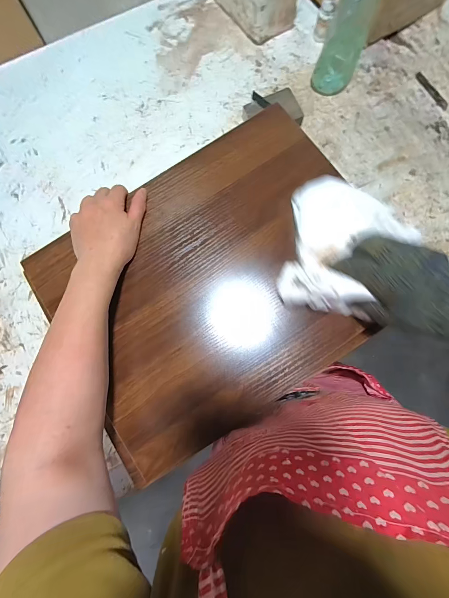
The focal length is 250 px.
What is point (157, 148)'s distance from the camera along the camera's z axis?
522mm

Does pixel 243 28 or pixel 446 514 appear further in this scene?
pixel 243 28

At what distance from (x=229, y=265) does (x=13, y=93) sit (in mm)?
629

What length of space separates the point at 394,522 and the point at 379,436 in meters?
0.062

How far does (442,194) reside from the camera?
489mm

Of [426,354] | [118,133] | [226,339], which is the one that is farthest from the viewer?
[426,354]

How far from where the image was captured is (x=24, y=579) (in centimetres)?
14.6

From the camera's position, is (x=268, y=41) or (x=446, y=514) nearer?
(x=446, y=514)

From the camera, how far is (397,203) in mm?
486

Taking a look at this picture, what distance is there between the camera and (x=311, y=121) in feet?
1.730

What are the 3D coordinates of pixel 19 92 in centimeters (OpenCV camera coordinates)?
(-42.9, -42.8, 55.5)

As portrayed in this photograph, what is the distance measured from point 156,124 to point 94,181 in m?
0.171

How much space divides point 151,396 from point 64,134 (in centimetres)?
54.9

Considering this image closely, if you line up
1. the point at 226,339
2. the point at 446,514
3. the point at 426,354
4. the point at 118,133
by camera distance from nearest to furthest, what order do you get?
1. the point at 446,514
2. the point at 226,339
3. the point at 118,133
4. the point at 426,354

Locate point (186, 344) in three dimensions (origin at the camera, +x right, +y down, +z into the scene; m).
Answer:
(-0.048, 0.059, 0.317)

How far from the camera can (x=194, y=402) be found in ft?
0.991

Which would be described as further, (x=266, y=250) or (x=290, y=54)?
(x=290, y=54)

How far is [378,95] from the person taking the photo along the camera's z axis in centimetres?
54.0

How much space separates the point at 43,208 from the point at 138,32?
0.430m

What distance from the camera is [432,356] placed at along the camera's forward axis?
123.4 cm

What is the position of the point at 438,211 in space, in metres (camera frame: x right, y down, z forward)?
(0.395, -0.159, 0.482)

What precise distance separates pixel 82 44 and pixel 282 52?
421 mm

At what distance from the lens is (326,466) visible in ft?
0.560
